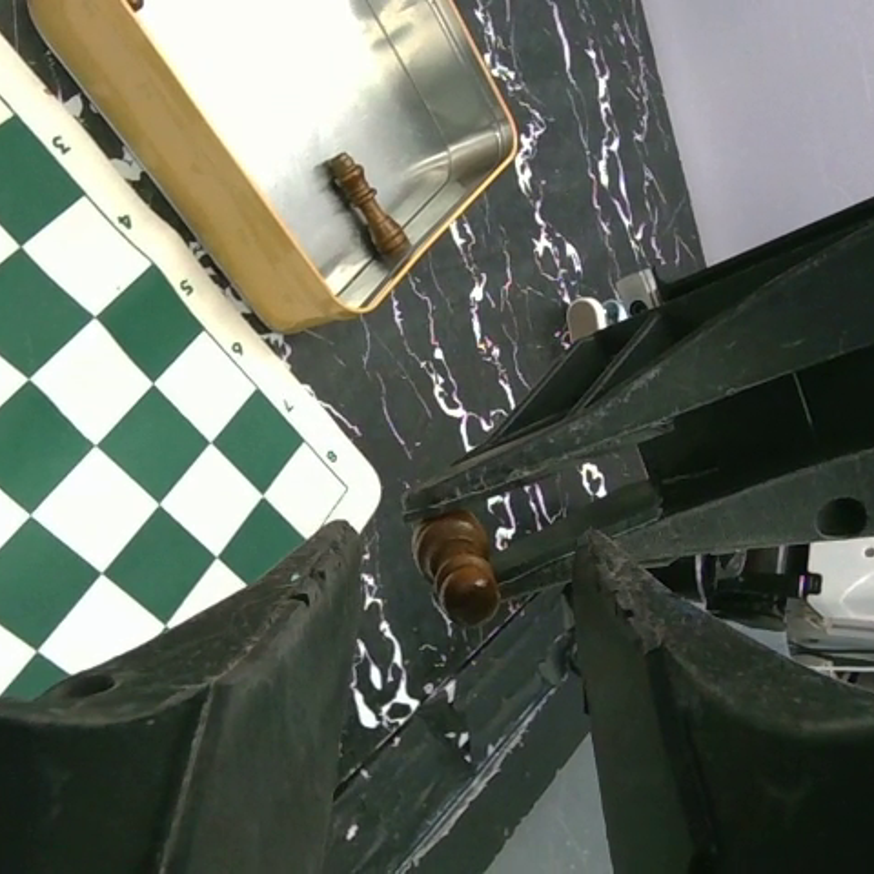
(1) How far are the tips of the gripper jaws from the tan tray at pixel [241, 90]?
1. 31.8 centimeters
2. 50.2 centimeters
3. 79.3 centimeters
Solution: 1. 31.8 centimeters
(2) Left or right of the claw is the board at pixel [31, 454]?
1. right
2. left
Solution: 2. left
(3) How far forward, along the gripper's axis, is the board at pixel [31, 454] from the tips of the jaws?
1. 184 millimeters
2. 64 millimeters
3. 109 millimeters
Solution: 3. 109 millimeters
